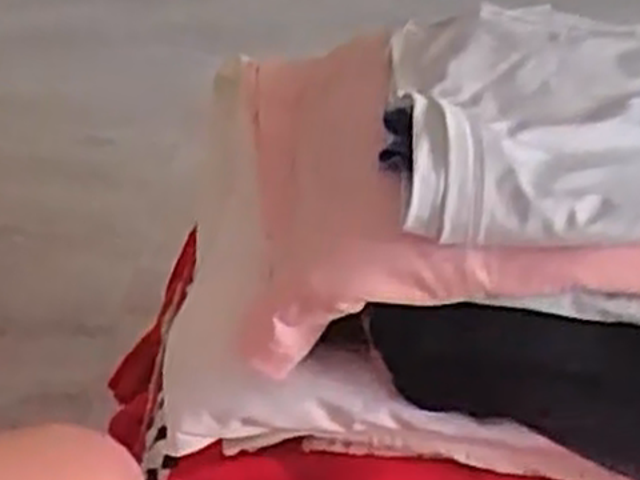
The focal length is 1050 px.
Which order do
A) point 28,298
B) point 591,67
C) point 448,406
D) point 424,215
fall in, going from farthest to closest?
1. point 28,298
2. point 591,67
3. point 448,406
4. point 424,215

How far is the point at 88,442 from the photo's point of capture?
55.1 cm

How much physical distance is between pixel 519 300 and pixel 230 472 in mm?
197

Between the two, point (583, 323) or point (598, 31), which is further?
point (598, 31)

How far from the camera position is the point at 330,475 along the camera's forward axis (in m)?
0.579

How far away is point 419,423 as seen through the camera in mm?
555

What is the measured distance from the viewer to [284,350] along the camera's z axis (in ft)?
1.749

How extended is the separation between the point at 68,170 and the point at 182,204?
24.3cm

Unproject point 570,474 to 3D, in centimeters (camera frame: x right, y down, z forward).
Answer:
(13.5, 12.7, 57.8)

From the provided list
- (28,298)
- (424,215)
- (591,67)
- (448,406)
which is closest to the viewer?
(424,215)

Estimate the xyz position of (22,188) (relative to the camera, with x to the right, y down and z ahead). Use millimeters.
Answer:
(-434, -75, 1505)

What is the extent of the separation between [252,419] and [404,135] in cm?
17.0

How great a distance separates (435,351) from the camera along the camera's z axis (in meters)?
0.515

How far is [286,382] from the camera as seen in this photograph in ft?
1.784

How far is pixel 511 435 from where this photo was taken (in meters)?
0.555

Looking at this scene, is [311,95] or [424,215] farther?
[311,95]

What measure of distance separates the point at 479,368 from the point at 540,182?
95mm

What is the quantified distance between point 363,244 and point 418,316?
0.143 ft

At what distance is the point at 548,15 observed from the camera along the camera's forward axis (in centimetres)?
66.3

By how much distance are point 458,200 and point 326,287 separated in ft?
0.244

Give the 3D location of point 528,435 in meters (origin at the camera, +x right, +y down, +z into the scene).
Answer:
(0.109, 0.102, 0.554)

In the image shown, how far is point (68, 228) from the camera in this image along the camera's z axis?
1.440 metres

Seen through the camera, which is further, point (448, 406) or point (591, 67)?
point (591, 67)
